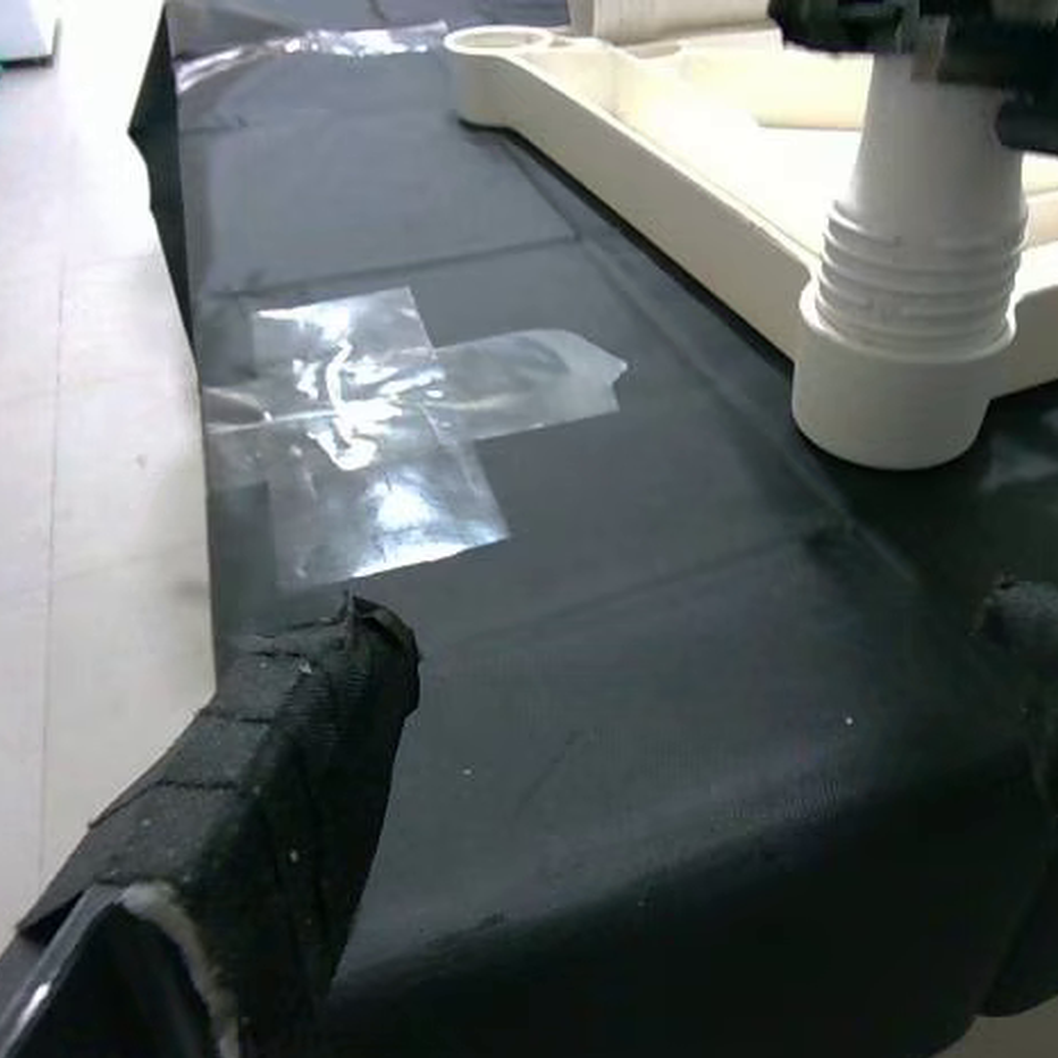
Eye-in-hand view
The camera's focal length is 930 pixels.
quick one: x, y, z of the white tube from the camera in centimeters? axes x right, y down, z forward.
[6.0, -5.6, 21.4]

